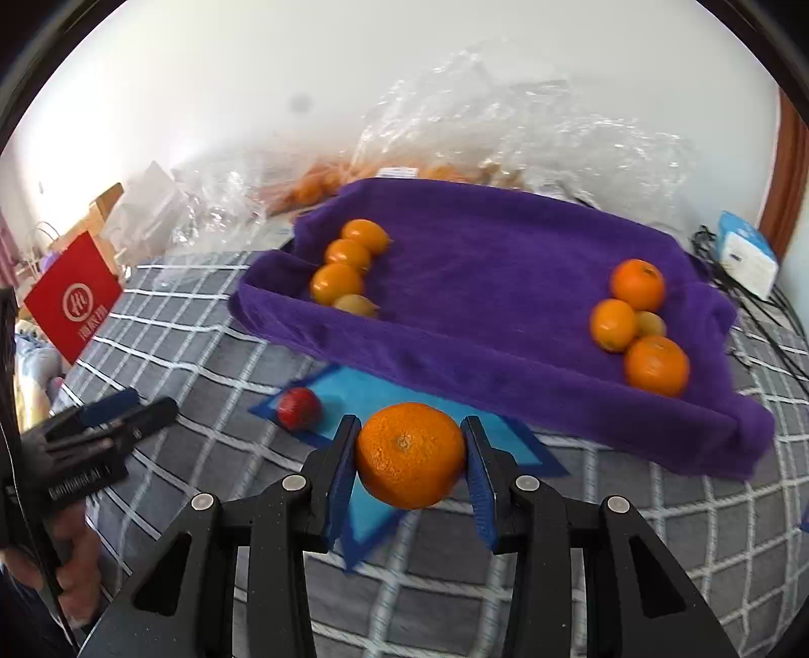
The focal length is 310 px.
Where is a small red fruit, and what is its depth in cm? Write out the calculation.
Location: (299, 410)
Opposite edges: (294, 387), (303, 429)
Size in the image = √((303 − 294)² + (429 − 387)²) = 43 px
Actual size ≈ 2.2 cm
Depth = focal length × actual size ÷ size in the image = 310 × 2.2 ÷ 43 = 15.9 cm
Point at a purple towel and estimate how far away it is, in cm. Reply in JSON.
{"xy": [487, 284], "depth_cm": 21.6}
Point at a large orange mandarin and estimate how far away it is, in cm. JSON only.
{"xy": [411, 448], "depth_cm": 9.4}
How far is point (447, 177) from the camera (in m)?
0.310
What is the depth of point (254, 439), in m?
0.152
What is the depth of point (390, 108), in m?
0.310
